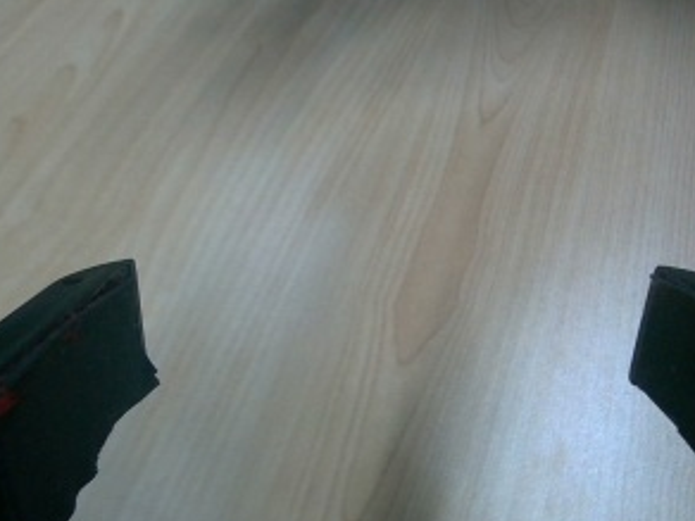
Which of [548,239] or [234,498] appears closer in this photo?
[234,498]

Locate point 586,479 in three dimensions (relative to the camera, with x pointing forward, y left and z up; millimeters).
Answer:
(171, -79, -73)

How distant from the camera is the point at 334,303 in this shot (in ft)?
0.673

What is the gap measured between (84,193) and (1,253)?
43mm

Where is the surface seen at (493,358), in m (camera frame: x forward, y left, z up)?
(0.192, -0.054, -0.036)

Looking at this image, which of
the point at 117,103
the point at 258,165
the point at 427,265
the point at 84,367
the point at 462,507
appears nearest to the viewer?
the point at 84,367

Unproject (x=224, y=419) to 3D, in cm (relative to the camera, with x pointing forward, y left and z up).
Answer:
(18.3, 4.4, -5.7)

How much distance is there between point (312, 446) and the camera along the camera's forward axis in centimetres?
17.8

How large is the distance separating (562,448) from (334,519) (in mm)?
81

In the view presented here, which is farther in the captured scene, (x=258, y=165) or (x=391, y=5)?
(x=391, y=5)

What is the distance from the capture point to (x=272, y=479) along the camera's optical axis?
17.3cm

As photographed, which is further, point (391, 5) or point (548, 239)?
point (391, 5)

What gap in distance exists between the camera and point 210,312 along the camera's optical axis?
20.4 cm

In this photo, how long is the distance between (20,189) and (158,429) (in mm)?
140

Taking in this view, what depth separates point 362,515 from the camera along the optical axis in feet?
0.547

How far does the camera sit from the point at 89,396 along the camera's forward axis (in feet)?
0.221

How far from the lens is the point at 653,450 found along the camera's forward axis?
0.572 ft

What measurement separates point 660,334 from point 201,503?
148mm

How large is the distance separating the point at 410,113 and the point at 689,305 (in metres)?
0.195

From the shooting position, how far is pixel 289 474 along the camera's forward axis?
0.174 meters

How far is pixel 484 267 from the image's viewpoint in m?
0.211

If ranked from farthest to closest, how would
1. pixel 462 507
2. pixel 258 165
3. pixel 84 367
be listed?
pixel 258 165 → pixel 462 507 → pixel 84 367

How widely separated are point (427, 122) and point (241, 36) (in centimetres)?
12.0
